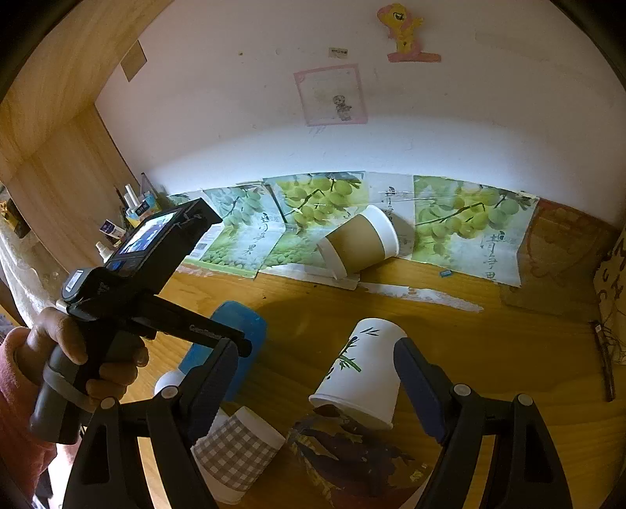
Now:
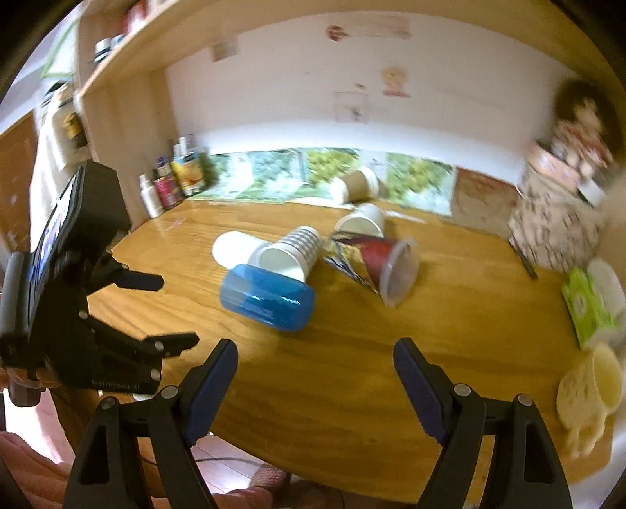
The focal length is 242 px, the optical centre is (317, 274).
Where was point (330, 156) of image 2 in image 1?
[314, 186]
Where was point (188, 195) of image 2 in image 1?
hidden
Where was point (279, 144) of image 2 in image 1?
[237, 177]
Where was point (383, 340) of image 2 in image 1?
out of view
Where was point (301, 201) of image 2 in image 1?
[278, 272]
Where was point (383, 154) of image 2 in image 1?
[405, 177]
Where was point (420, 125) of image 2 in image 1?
[472, 119]
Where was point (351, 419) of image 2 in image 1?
out of view
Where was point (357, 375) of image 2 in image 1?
out of view
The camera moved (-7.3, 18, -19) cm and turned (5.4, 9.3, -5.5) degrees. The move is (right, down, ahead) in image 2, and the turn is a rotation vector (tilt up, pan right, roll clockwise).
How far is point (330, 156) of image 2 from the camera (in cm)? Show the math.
Match in image 1: (314, 186)
Lens distortion: too large to triangulate
Depth ≈ 50.8 cm
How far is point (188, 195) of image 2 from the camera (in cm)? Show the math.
Match in image 1: hidden, so can't triangulate
Depth ≈ 61.7 cm
